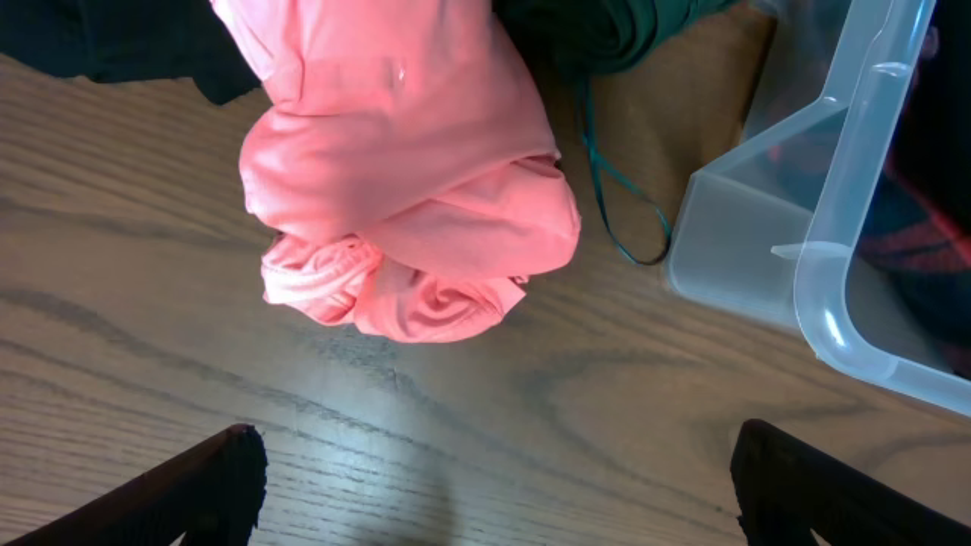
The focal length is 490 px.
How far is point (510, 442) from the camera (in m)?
0.267
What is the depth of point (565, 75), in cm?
24.7
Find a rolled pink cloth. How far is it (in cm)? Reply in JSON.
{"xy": [410, 167], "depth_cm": 20.8}
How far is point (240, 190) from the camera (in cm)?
24.6
